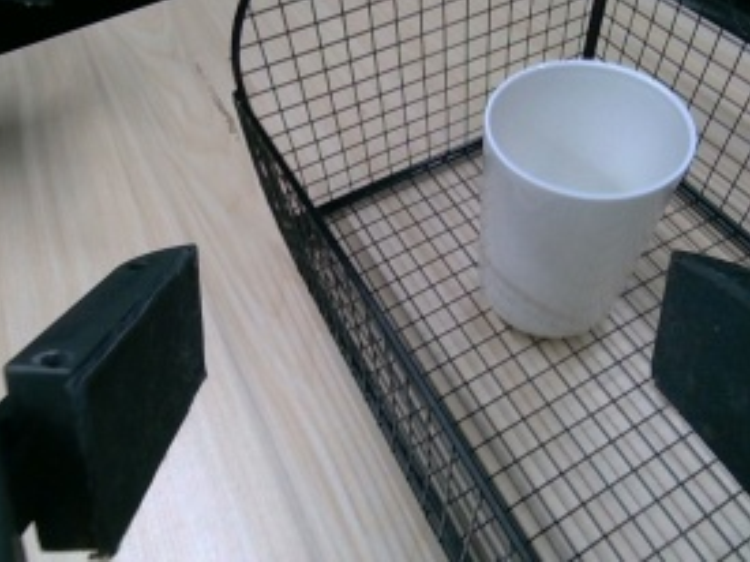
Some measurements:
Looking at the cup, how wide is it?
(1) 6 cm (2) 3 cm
(1)
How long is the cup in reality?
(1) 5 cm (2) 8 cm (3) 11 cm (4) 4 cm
(3)
